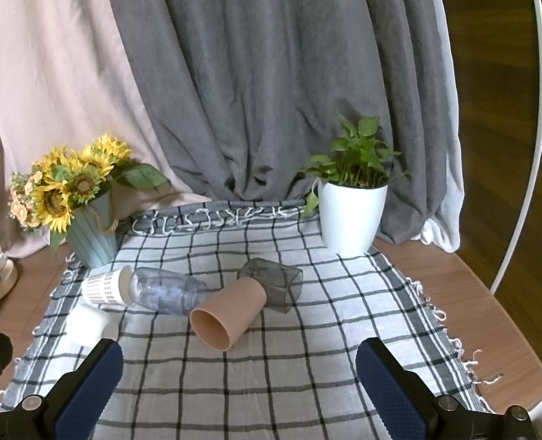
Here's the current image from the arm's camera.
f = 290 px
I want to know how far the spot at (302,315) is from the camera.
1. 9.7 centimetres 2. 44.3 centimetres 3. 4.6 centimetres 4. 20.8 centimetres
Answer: 2
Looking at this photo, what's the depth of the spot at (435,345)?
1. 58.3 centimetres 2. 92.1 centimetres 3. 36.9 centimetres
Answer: 3
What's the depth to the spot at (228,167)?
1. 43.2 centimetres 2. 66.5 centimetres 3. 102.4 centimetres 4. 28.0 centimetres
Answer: 2
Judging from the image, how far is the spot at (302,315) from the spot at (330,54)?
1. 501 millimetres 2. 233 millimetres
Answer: 1
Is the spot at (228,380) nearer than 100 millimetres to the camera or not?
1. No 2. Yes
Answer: 1
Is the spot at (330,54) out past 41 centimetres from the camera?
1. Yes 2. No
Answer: 1
